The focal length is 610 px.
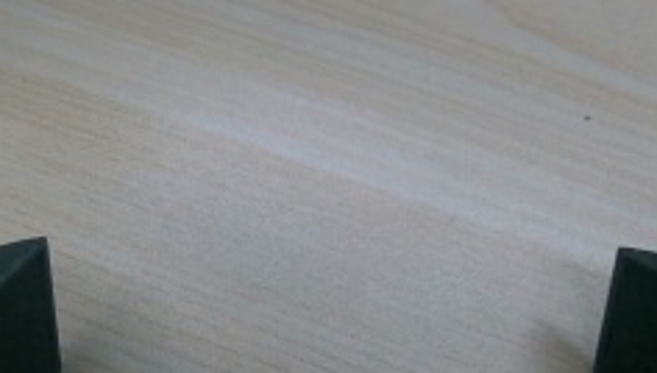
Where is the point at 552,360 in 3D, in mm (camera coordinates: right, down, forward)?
(31, 24, 86)

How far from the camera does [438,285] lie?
0.09m

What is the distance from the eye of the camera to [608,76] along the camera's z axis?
0.12 meters

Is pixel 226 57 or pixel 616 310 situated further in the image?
pixel 226 57

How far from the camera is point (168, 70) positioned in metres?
0.11

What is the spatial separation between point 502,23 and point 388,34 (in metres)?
0.02

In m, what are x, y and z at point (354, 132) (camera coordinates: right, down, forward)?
(0.004, -0.009, 0.105)

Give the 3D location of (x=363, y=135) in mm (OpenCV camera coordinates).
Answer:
(6, -9, 104)

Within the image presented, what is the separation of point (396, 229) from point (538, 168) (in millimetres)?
27

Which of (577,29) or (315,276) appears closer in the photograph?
(315,276)

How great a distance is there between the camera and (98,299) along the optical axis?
0.08 metres

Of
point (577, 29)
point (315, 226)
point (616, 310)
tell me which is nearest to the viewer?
point (616, 310)

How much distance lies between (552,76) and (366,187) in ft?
0.14

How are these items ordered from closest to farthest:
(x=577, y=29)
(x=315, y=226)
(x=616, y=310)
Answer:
1. (x=616, y=310)
2. (x=315, y=226)
3. (x=577, y=29)

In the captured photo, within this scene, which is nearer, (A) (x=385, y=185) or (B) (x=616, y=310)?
(B) (x=616, y=310)

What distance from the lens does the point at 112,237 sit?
0.09m

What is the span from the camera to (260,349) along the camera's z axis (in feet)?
0.27

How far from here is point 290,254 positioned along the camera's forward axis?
0.298 ft

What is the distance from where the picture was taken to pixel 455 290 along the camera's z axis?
0.09m

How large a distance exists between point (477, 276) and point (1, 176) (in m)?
0.08

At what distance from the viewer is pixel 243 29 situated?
11.6 centimetres
